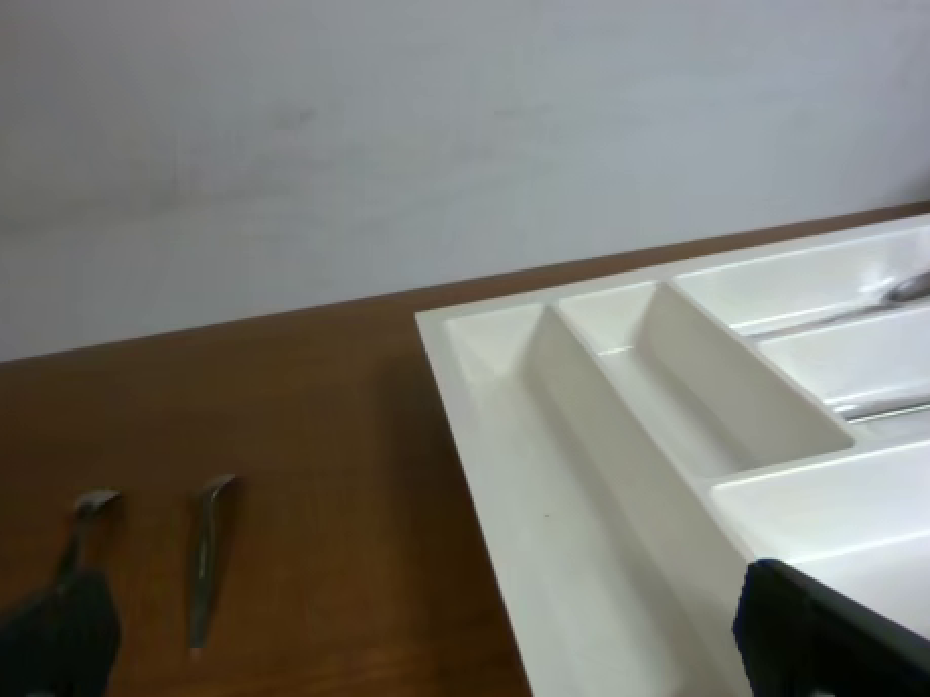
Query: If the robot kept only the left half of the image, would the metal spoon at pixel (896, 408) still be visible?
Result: no
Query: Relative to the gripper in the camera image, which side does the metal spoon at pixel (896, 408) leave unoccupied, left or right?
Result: left
